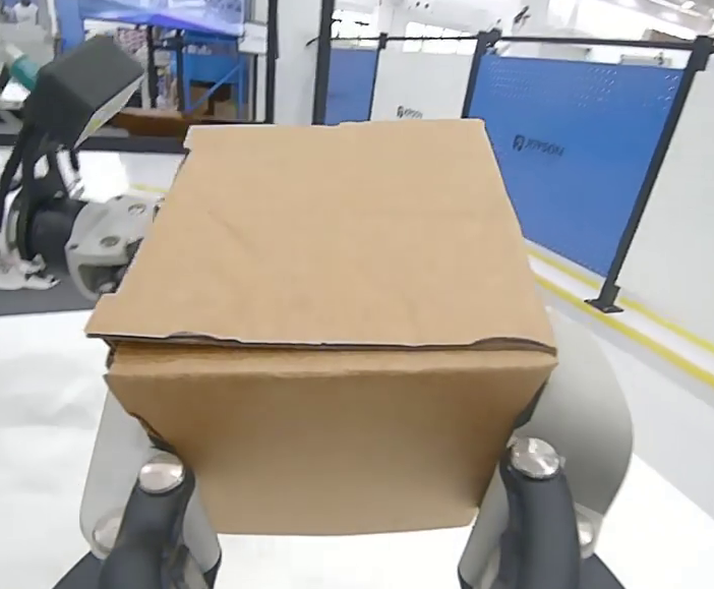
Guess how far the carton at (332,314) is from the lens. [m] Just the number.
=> 0.088
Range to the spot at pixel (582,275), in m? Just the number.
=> 2.708
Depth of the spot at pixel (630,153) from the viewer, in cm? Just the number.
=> 224.0
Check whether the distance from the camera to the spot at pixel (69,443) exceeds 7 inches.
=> Yes
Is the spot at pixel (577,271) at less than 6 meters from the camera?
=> Yes
